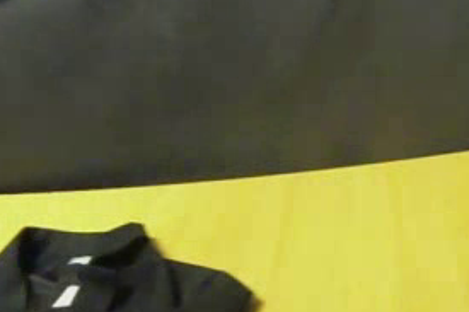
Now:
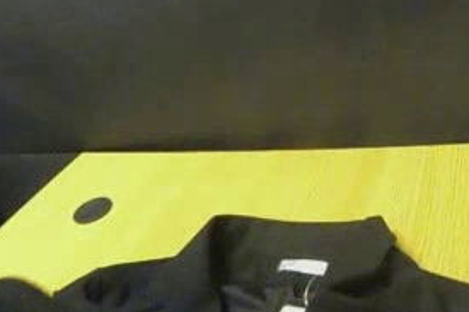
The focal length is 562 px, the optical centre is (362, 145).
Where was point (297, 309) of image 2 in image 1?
[76, 286]
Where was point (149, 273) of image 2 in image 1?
out of view
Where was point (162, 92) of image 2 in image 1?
out of view
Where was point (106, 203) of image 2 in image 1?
out of view
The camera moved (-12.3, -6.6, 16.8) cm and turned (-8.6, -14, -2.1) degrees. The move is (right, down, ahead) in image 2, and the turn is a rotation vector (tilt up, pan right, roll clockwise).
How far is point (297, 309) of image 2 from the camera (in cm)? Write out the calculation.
Match in image 1: (76, 286)
Lens distortion: too large to triangulate
Depth ≈ 43.1 cm
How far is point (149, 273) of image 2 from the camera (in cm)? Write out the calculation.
Match in image 1: out of view, so can't triangulate
Depth ≈ 49.8 cm
